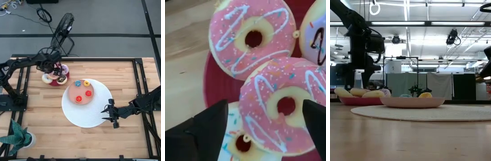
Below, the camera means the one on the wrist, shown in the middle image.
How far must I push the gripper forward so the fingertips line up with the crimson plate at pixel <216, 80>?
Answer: 5.3 centimeters along the approach axis.
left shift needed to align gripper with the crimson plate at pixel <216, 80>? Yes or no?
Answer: yes
